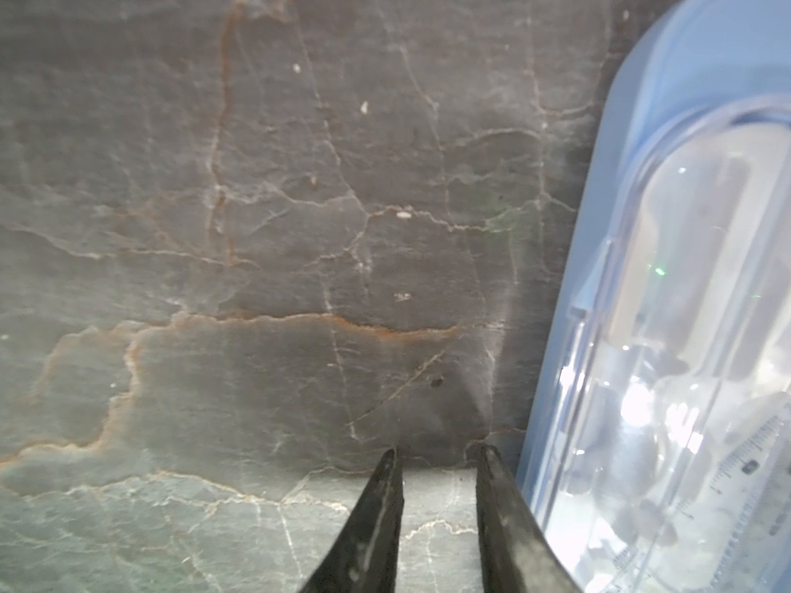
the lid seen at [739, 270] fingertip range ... 3 inches
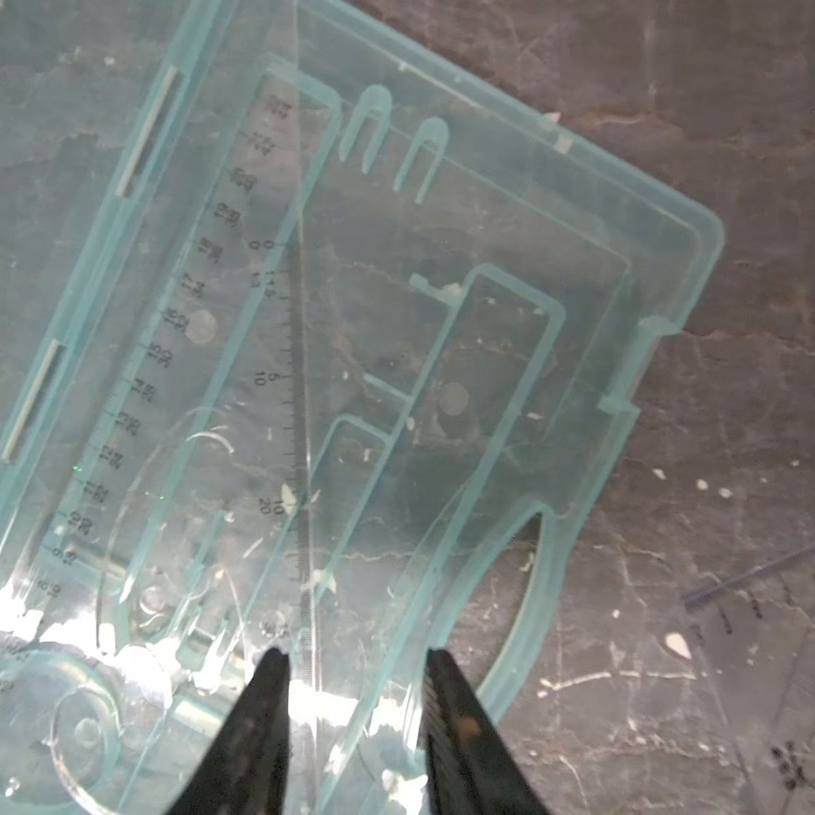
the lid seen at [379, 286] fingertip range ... 4 inches
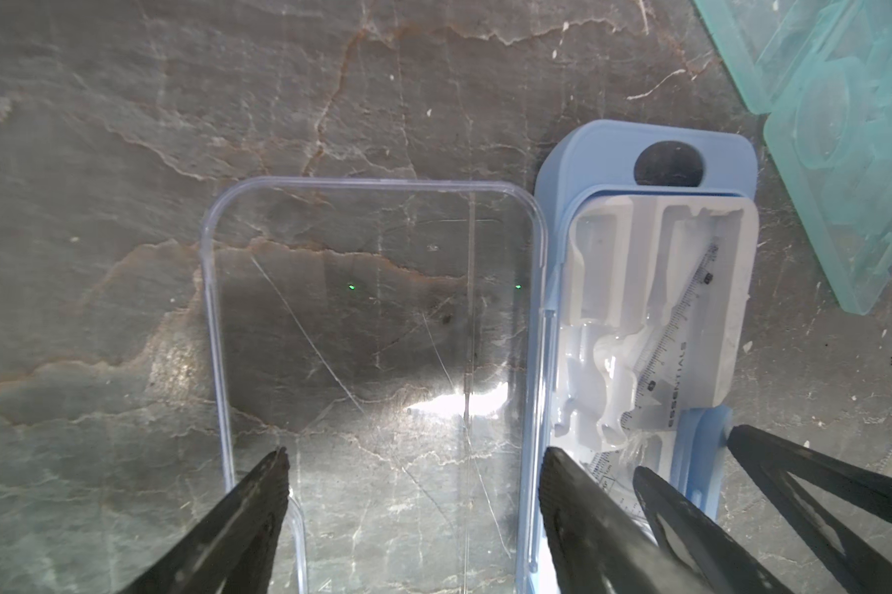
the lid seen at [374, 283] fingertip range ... 2 inches
